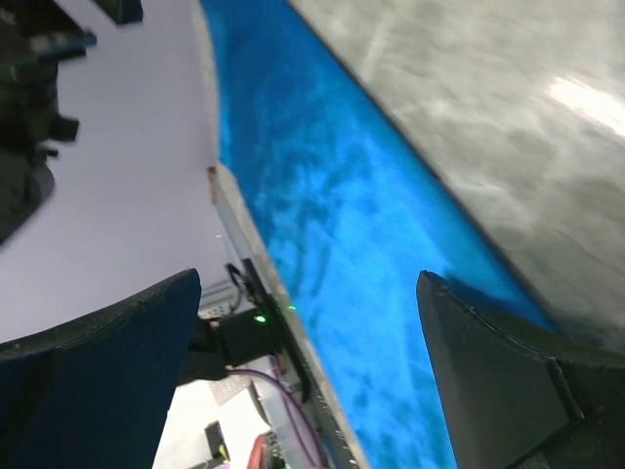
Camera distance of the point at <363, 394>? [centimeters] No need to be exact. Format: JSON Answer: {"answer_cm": 27}
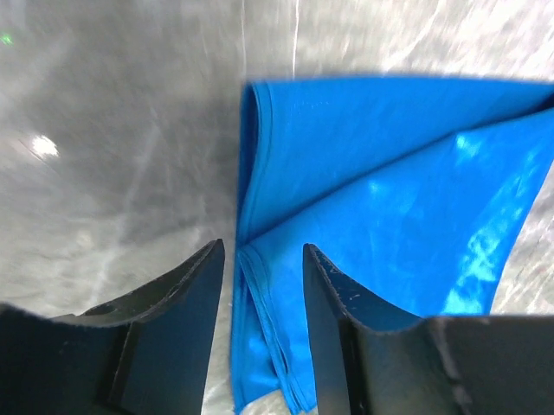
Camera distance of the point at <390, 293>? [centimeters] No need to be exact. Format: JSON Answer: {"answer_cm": 27}
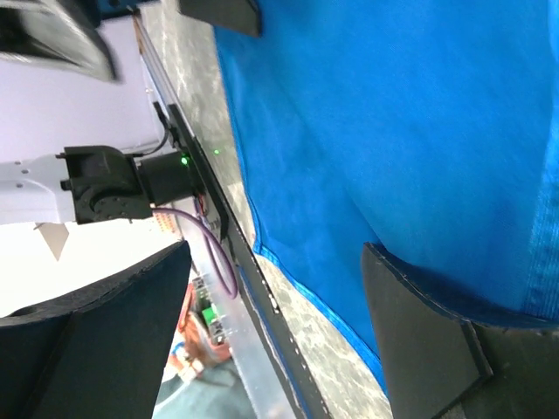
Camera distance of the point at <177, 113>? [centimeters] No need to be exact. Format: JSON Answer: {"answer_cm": 46}
